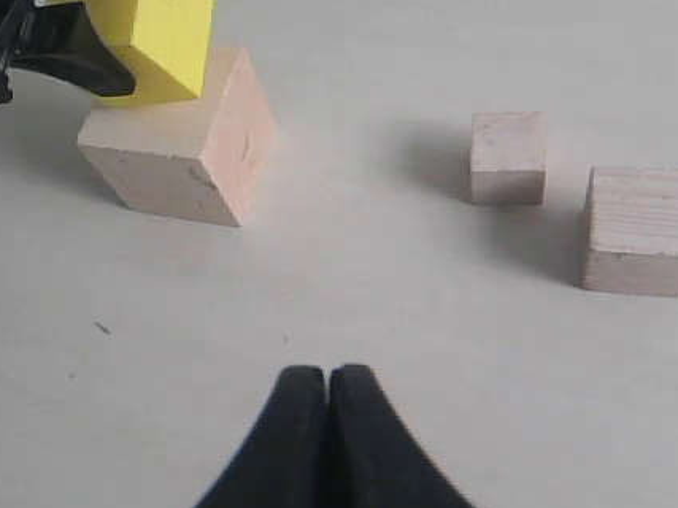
- Are the camera and point x=265, y=450 less than 3 inches apart? (yes/no)
= no
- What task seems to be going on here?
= A block appears to be getting stacked on, or lifted off, another block by a gripper.
- If I'm looking through this camera, how far away is the small cube seen at x=507, y=156? Give it in inches. Just the number.
= 17
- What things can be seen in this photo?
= There are three plain wooden blocks, a yellow block, a black gripper tip at the upper left, and dark gripper fingers at the bottom, all over a pale surface.
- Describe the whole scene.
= The view looks down on a pale, lightly marked surface, with a pair of dark gripper fingers at the bottom edge. At the upper left, a black gripper tip touches a yellow block that sits on or just above a wooden block. Two more plain wooden blocks rest on the right side, one of them cut off by the edge of the photo.
- What's the spatial distance between point x=493, y=456 and point x=208, y=100? Give it in inches. Just the number.
= 10
- In three-dimensional space, how far apart are the small cube seen at x=507, y=156 and point x=265, y=450? Give it in inches. Just the number.
= 14
